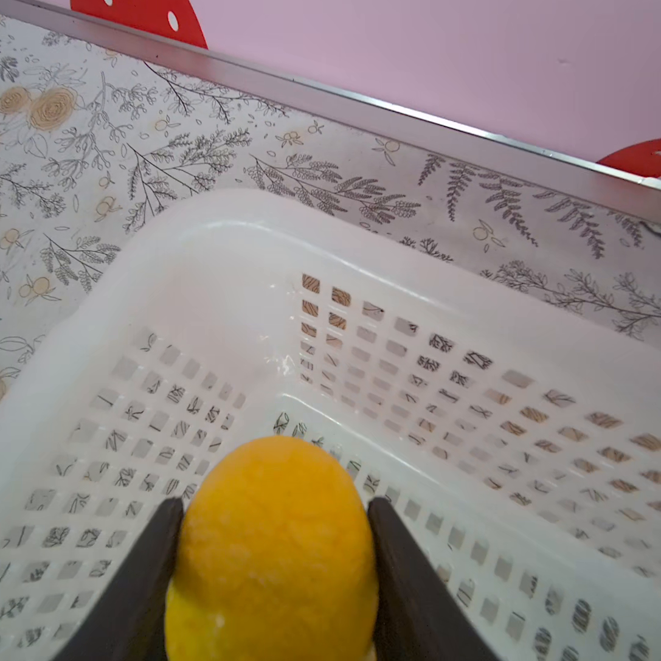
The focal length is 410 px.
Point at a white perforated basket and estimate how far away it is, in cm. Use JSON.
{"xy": [633, 515], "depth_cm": 13.1}
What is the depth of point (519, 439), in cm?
13.3
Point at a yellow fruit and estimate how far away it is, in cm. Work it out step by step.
Position in the image: (273, 585)
Edge pixels: (177, 551), (373, 551)
Span in the image = 373 − 177 = 196 px
Physical span ≈ 3.7 cm
Distance = focal length × physical span / span in the image = 410 × 3.7 / 196 = 7.7 cm
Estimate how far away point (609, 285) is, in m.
0.200
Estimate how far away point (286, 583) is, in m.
0.070
